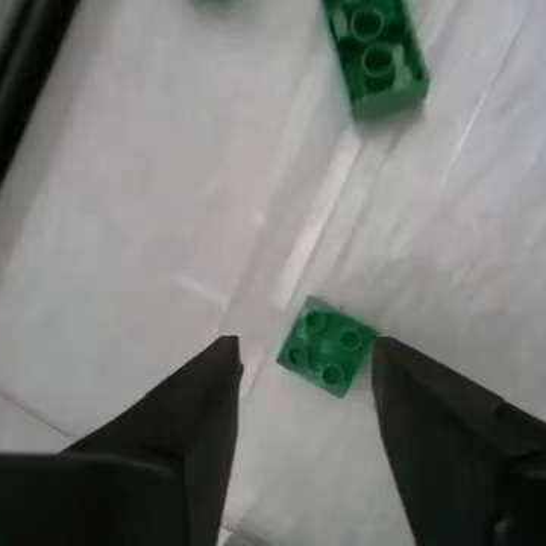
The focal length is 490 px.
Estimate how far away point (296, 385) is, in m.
0.228
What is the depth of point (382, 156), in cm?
21.9
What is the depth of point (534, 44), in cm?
20.3
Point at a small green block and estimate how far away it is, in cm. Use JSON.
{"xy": [326, 346], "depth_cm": 20.7}
